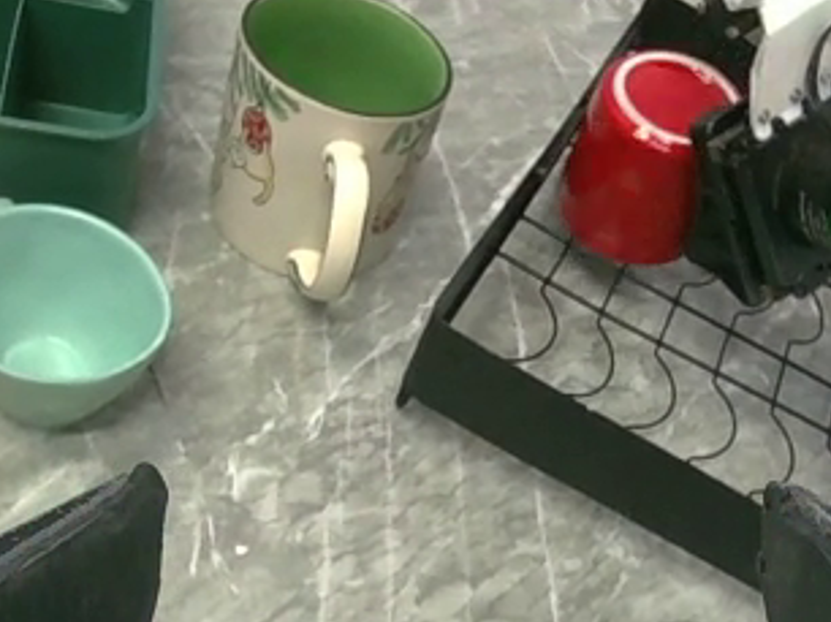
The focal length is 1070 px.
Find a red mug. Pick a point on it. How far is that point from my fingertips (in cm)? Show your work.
Where the fingertips would meet: at (459, 505), depth ≈ 14.9 cm
Red mug: at (628, 196), depth ≈ 53.8 cm
Ahead = object depth - fingertip depth = 53.8 - 14.9 = 38.9 cm
Right of the fingertips ≈ 7.0 cm
Down from the fingertips ≈ -11.0 cm
Straight-line distance = sqrt(ahead^2 + right^2 + down^2) = sqrt(38.9^2 + 7.0^2 + (-11.0)^2) = 41.0 cm
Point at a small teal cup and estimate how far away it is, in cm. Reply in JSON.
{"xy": [55, 305], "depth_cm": 46.2}
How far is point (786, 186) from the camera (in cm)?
47.2
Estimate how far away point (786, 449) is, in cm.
56.2
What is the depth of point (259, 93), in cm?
47.8
